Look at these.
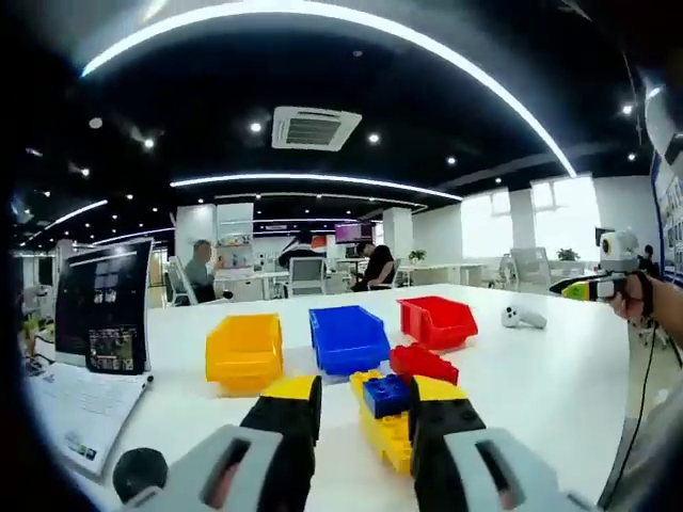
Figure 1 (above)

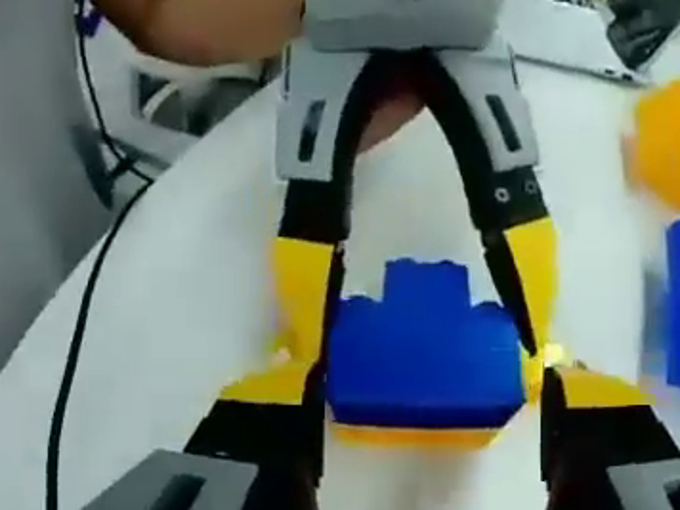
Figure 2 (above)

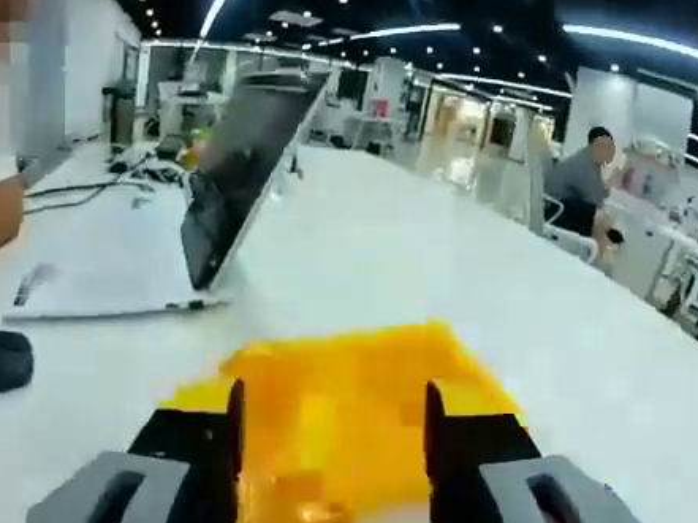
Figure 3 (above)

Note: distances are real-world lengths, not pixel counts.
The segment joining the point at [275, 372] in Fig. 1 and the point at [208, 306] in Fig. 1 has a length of 80.8 centimeters.
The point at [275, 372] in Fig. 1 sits 28.8 centimeters from the camera.
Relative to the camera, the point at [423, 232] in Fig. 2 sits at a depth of 24.7 centimeters.
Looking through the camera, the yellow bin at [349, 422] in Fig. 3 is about 15.7 centimeters away.
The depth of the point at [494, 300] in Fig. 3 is 44.2 centimeters.
